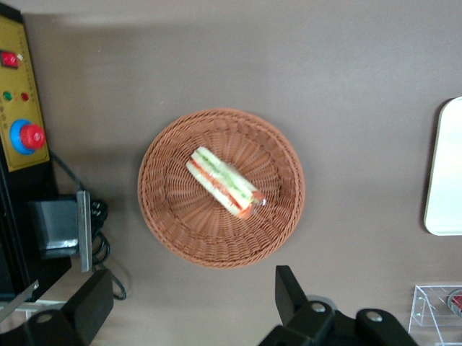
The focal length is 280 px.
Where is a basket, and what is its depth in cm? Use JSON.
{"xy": [189, 222], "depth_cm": 54.6}
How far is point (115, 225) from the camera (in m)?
0.56
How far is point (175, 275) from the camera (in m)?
0.59
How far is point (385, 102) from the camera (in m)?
0.50
